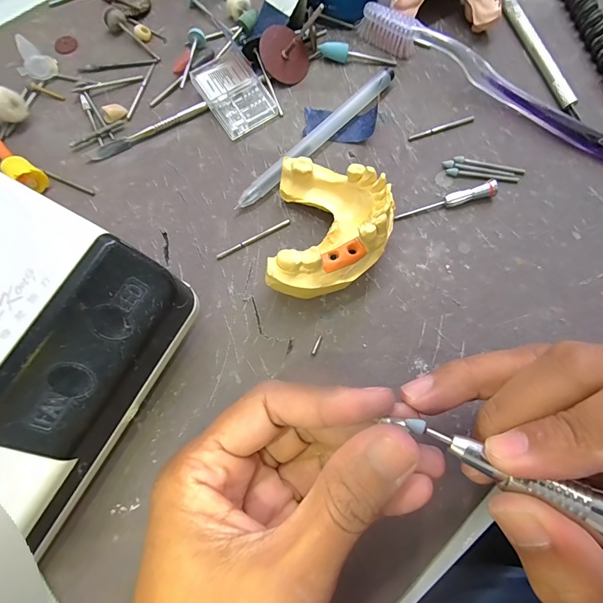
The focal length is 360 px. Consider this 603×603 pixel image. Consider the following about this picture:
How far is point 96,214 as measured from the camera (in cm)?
19.9

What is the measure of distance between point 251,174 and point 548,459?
0.19 metres

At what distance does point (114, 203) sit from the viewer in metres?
0.20

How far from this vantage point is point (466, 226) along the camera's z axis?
202 mm

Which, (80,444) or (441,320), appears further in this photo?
(441,320)

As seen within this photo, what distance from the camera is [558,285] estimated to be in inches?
7.65

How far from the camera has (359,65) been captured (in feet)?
0.76

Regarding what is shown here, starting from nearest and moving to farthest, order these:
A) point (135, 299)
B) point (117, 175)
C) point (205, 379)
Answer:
1. point (135, 299)
2. point (205, 379)
3. point (117, 175)

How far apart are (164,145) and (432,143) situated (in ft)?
0.52

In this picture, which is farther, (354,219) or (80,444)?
(354,219)

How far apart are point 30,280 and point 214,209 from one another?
0.339 ft

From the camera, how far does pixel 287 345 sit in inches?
7.04

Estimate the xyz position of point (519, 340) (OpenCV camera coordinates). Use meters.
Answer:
(0.112, 0.020, 0.185)

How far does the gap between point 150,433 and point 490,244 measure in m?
0.20

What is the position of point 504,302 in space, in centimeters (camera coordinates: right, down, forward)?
(10.7, 0.1, 19.1)

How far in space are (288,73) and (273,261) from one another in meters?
0.14

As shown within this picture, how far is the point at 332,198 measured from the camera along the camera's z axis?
0.627 feet

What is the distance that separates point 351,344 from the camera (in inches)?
7.18

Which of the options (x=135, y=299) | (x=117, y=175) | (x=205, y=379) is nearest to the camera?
(x=135, y=299)

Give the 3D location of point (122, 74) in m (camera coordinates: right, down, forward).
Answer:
(-0.111, -0.140, 0.223)

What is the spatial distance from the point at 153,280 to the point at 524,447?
12.9 centimetres

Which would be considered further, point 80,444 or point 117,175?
point 117,175

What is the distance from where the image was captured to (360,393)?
0.392 ft
